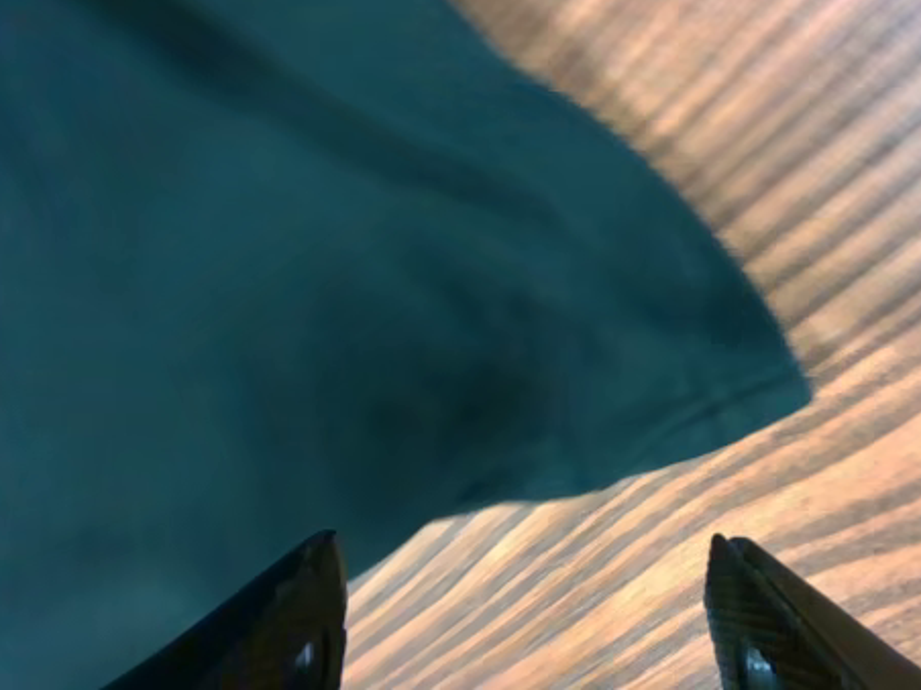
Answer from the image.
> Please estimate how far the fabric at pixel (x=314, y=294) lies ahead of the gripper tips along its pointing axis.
Approximately 6.7 cm
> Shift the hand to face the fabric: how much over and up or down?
5.2 cm to the left and 1.4 cm up
